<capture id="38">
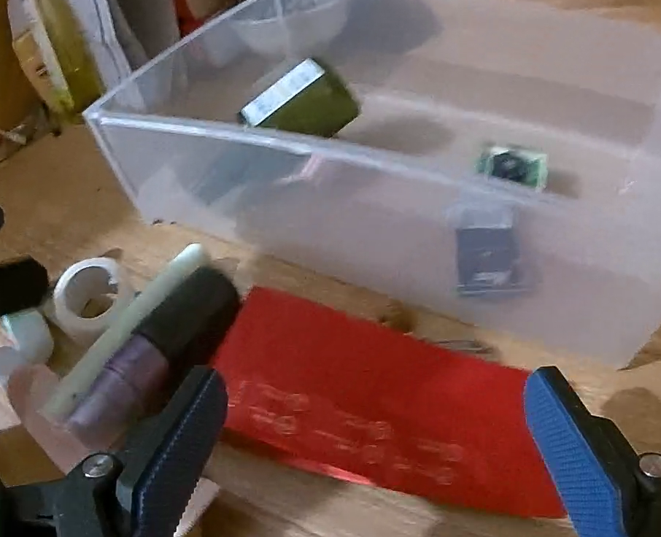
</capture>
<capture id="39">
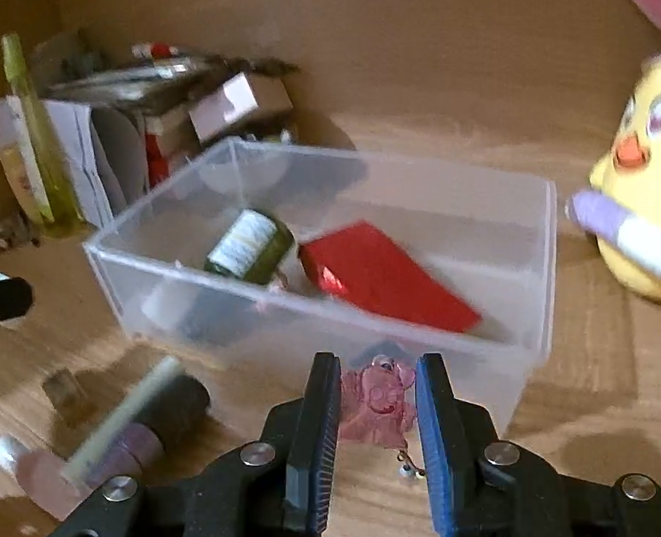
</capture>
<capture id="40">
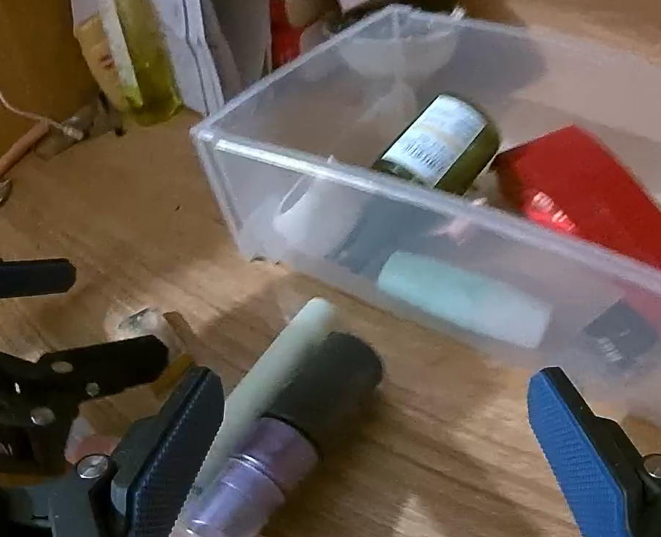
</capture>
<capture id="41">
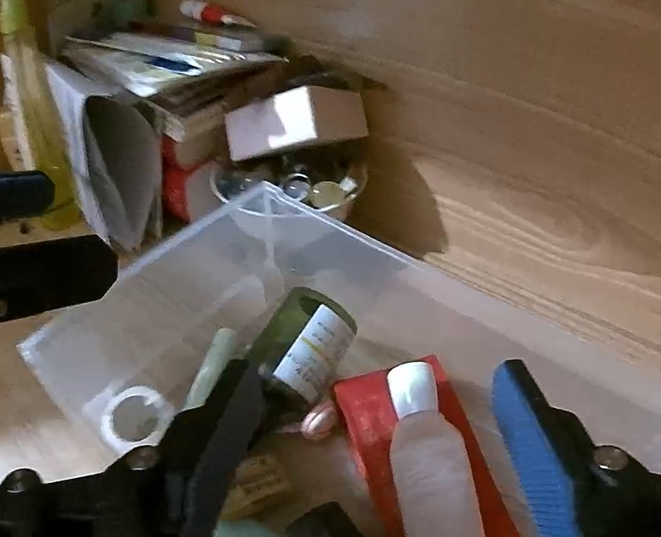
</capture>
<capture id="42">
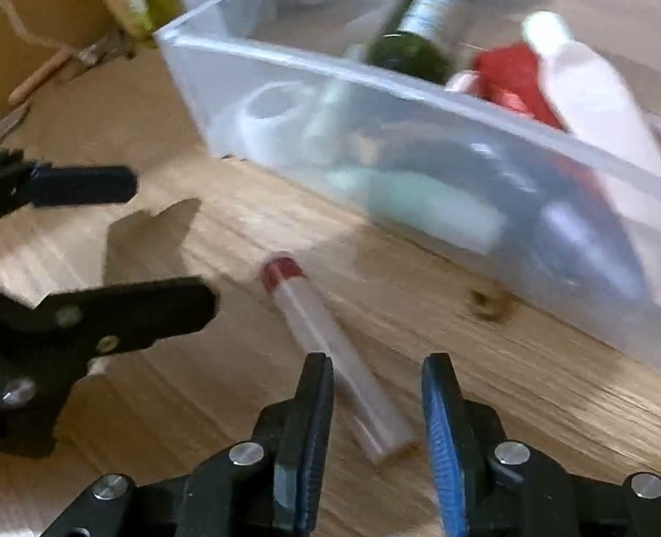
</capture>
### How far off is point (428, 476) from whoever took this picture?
12.0 centimeters.

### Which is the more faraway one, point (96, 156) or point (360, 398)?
Point (96, 156).

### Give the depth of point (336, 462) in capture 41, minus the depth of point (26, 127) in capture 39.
-13.5 centimeters.

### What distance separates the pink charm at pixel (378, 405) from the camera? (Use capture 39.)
11.7 centimeters.

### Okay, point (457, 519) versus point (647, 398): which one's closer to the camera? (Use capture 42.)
Point (457, 519).

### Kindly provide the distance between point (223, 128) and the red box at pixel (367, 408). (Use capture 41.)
21.3 centimeters.

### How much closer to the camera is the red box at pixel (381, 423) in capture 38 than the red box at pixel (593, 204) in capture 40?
4.3 centimeters.

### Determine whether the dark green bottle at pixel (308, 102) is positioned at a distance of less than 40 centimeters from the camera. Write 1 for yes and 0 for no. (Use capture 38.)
1

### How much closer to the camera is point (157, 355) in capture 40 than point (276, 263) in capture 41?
11.9 centimeters.

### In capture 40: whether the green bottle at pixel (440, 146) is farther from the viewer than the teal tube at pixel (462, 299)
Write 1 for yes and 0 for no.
1

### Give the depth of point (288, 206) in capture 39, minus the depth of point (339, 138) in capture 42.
21.9 centimeters.

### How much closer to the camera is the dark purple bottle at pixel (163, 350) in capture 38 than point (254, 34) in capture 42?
4.9 centimeters.

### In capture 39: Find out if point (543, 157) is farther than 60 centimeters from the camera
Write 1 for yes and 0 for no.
0

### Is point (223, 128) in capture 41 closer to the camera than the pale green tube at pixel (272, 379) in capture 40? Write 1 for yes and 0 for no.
0

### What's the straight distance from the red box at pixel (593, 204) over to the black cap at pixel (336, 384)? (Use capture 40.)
13.7 centimeters.

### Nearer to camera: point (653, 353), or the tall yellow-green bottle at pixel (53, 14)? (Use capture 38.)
Point (653, 353).

